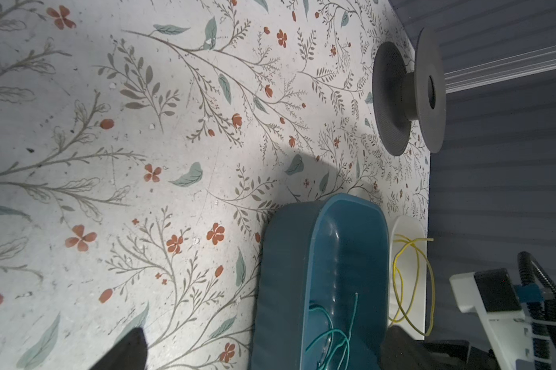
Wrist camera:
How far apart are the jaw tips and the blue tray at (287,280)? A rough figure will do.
Distance from the fingertips to the blue tray at (287,280): 0.13 m.
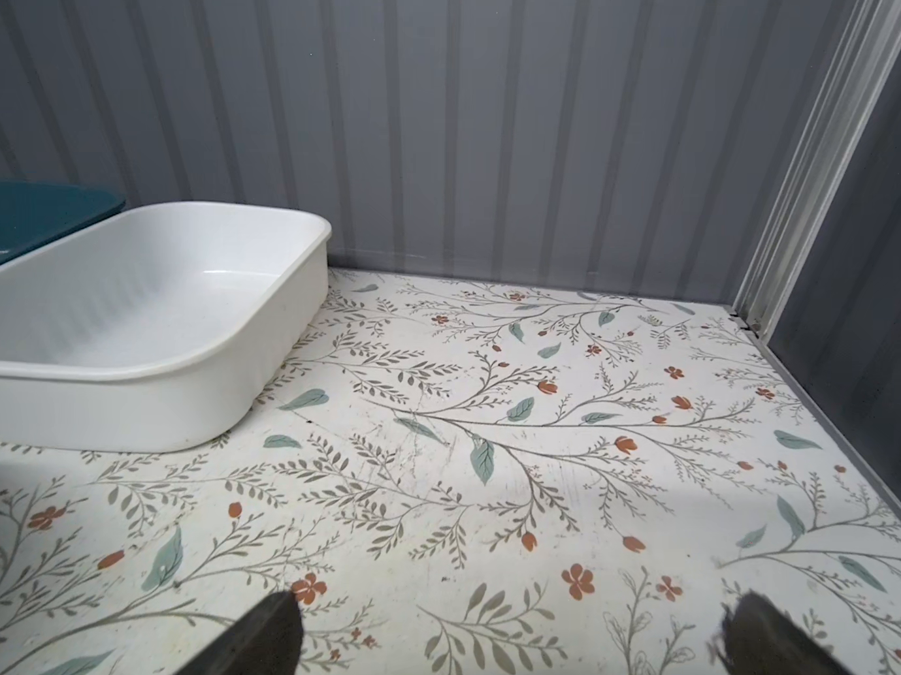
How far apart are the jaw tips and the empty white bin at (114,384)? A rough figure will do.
Distance from the fingertips to the empty white bin at (114,384): 0.23 m.
